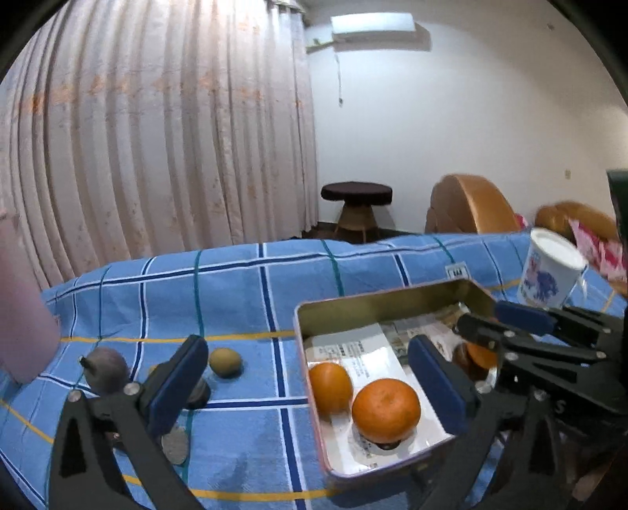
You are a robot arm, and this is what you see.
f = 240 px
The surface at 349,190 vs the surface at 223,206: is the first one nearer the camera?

no

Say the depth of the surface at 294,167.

197 centimeters

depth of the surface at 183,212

108 centimeters

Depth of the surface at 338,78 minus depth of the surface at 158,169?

94 centimeters

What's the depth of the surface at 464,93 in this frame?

145 centimeters

